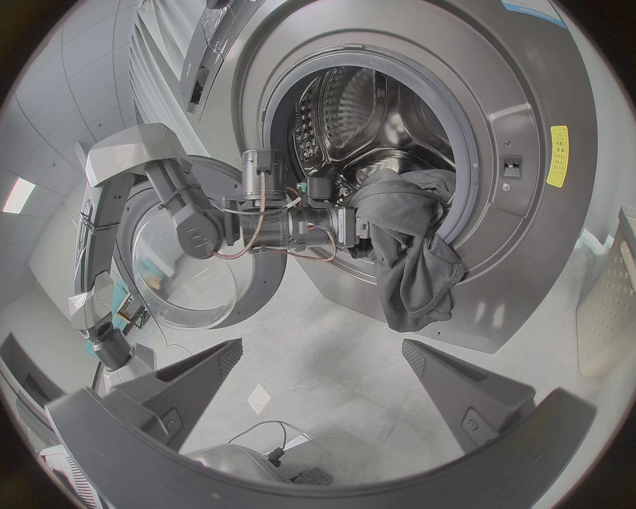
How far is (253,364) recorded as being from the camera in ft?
2.04

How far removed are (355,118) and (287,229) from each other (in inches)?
15.99

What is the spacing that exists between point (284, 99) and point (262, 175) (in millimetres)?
119

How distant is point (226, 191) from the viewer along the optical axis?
308 millimetres

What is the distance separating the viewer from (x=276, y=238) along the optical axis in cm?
20.3

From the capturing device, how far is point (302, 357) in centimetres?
56.1

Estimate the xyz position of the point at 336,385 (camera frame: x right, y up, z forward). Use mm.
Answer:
(55, -392, 439)

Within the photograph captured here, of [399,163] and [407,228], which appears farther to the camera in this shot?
[399,163]

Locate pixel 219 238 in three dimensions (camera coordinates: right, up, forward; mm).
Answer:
(-114, 19, 183)

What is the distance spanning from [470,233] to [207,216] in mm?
307

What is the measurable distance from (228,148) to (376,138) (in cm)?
36.8

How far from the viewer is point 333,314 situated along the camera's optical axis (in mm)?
639

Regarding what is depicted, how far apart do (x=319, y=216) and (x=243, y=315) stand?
0.39 metres

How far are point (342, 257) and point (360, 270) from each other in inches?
2.10

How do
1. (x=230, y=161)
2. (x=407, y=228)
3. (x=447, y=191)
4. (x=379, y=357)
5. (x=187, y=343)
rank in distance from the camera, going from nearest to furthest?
(x=407, y=228) → (x=447, y=191) → (x=230, y=161) → (x=379, y=357) → (x=187, y=343)

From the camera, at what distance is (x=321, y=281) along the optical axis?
0.56 metres

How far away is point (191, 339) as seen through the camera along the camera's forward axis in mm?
898

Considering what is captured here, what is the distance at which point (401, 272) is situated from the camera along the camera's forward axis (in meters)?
0.23

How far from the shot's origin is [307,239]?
8.51 inches

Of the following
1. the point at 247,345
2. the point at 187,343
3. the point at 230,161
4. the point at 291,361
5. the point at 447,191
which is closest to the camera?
the point at 447,191

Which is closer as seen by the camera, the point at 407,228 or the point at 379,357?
the point at 407,228

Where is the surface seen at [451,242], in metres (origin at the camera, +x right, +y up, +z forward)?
(0.173, 0.016, 0.190)

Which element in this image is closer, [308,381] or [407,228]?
[407,228]
